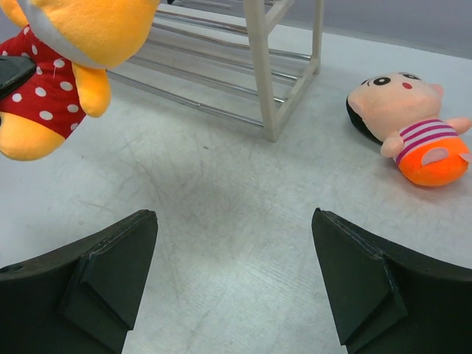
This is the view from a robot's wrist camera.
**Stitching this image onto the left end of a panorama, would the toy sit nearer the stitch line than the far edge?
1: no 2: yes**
2

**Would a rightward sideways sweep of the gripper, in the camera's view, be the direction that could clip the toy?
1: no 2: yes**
2

